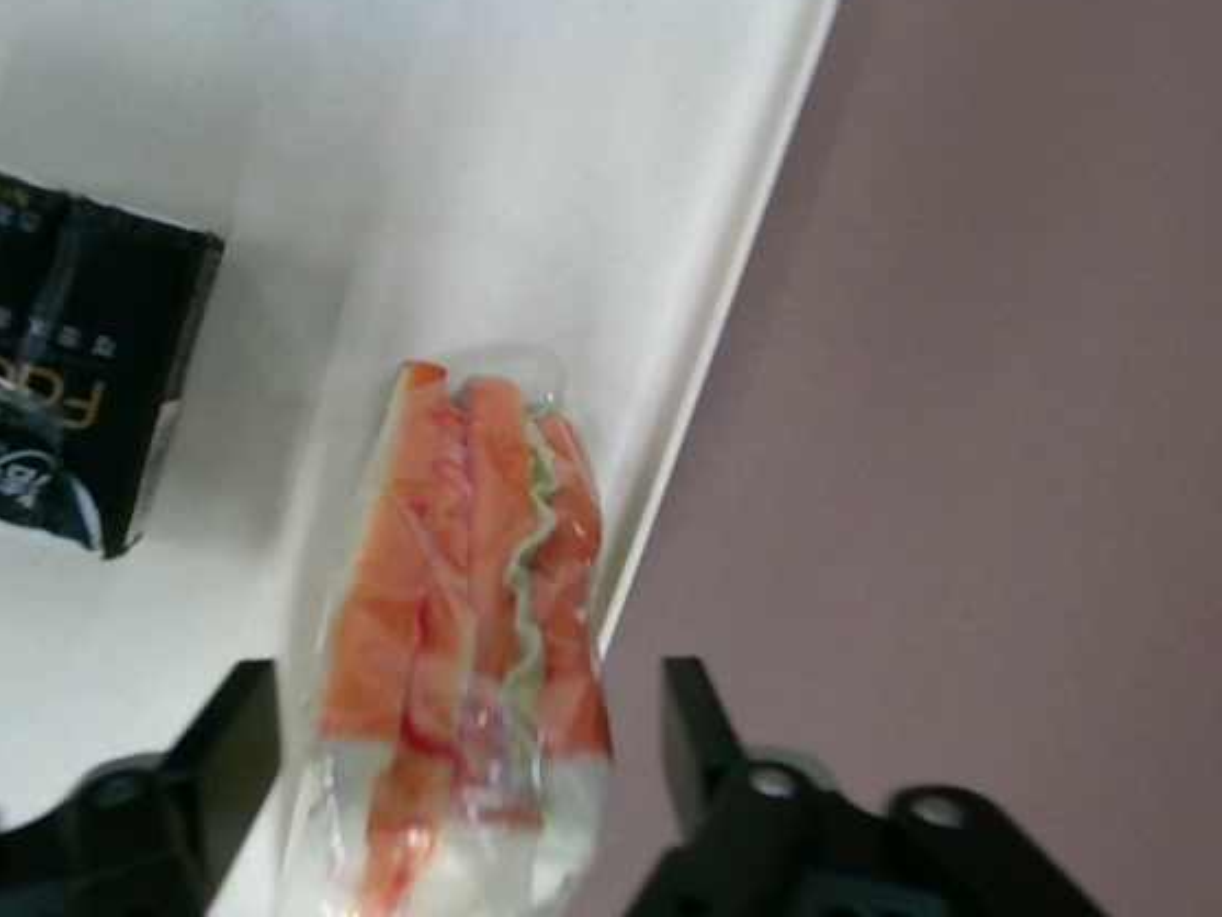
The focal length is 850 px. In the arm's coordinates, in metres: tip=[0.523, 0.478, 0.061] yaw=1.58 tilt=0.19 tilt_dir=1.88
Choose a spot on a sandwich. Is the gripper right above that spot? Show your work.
Sandwich: at (472, 632)
Where the gripper would land: (476, 682)
Gap right in the image ≈ 0.000 m
Gap up in the image ≈ 0.008 m
Image right, in the arm's axes = (cos(yaw), sin(yaw)) = (cos(1.58), sin(1.58)) = (-0.009, 1.000)
Image up, in the arm's axes = (-sin(yaw), cos(yaw)) = (-1.000, -0.009)
Move = gap right × image right + gap up × image up = 0.000 × (-0.009, 1.000) + 0.008 × (-1.000, -0.009) = (-0.008, 0.000) m
Target = tip + move = (0.523, 0.478) + (-0.008, 0.000) = (0.515, 0.478) m
Distance to move = √((-0.008)² + 0.000²) = 0.008 m
Lined up (within 0.02 m)? 0.008 < 0.02, so yes
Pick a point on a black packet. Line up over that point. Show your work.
Black packet: at (34, 358)
Where the gripper would land: (476, 682)
Gap right in the image ≈ -0.083 m
Gap up in the image ≈ 0.061 m
Image right, in the arm's axes = (cos(yaw), sin(yaw)) = (cos(1.58), sin(1.58)) = (-0.009, 1.000)
Image up, in the arm's axes = (-sin(yaw), cos(yaw)) = (-1.000, -0.009)
Move = gap right × image right + gap up × image up = -0.083 × (-0.009, 1.000) + 0.061 × (-1.000, -0.009) = (-0.060, -0.084) m
Target = tip + move = (0.523, 0.478) + (-0.060, -0.084) = (0.463, 0.394) m
Distance to move = √((-0.060)² + (-0.084)²) = 0.103 m
Already lined up (within 0.02 m)? 0.103 ≥ 0.02, so no
